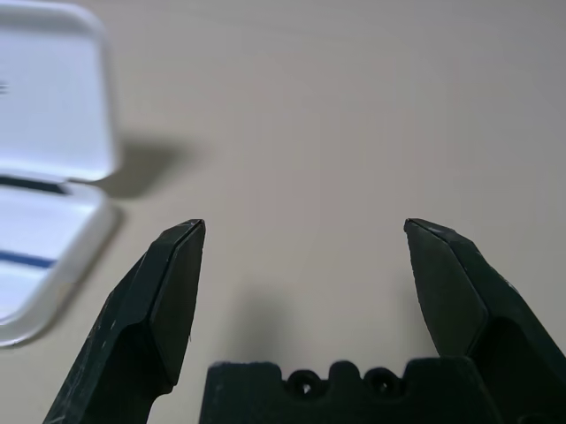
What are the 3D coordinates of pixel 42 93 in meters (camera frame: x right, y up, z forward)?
(-0.122, 0.062, 0.180)

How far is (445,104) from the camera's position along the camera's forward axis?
0.309 metres

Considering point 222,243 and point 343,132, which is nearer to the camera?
point 222,243

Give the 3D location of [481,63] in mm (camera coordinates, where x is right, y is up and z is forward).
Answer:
(224, 165, 378)

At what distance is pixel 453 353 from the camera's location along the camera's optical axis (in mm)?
87

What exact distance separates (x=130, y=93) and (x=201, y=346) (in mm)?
243

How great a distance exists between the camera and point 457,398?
0.055 metres

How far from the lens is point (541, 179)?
0.787 feet

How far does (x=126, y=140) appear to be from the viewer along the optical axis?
254 millimetres

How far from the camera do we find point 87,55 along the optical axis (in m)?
0.165

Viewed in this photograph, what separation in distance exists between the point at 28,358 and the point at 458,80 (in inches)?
15.69

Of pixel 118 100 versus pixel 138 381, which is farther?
pixel 118 100

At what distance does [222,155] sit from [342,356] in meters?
0.156

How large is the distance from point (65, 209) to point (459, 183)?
0.811 ft

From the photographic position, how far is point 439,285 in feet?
0.316

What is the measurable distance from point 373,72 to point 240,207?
22.9 centimetres

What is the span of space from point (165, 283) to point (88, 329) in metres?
0.095

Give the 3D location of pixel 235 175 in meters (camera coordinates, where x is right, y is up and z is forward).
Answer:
(-0.028, 0.025, 0.231)

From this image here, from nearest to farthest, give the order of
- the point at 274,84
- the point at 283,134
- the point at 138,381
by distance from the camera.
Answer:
the point at 138,381, the point at 283,134, the point at 274,84

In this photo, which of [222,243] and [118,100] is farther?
[118,100]

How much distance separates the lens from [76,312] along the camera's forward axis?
16.0 centimetres

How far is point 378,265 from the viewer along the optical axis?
0.603ft

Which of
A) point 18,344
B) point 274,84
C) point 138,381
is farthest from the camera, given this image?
point 274,84
